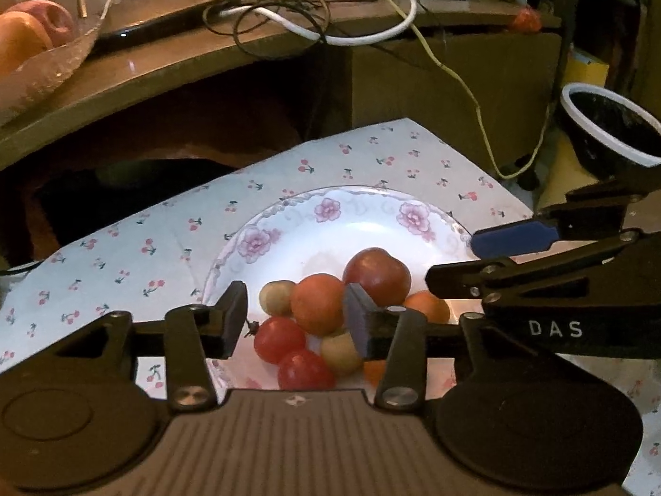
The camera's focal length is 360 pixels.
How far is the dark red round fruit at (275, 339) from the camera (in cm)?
19.8
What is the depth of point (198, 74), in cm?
25.2
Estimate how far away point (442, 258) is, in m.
0.225
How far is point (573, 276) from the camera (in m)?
0.084
